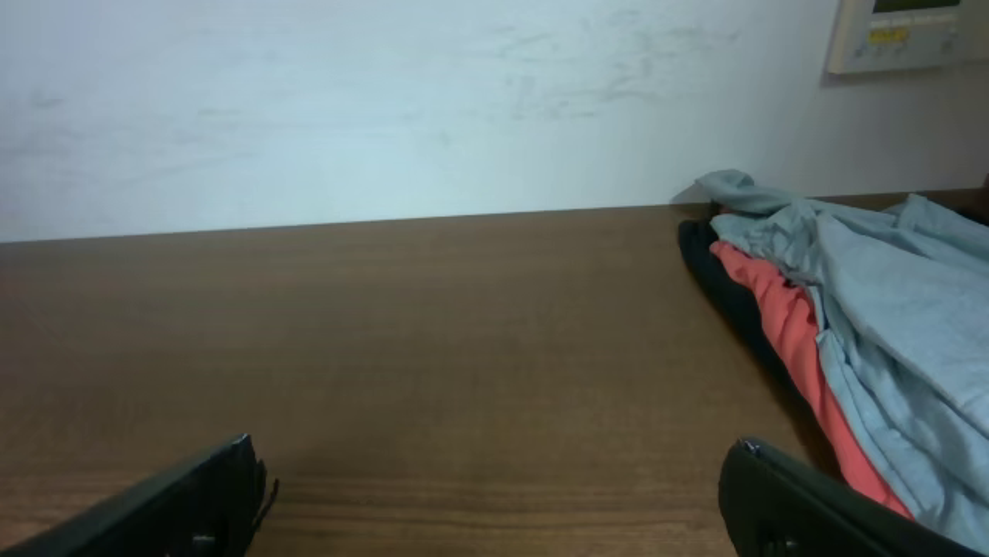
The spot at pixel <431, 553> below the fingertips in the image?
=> Yes.
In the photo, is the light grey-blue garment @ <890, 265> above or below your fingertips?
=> Above.
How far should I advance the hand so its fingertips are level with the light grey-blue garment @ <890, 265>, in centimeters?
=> Roughly 24.9 centimeters.
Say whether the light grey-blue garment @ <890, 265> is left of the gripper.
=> no
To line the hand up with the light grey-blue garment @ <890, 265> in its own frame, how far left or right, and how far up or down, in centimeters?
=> Right: 27.8 centimeters, then down: 6.5 centimeters.
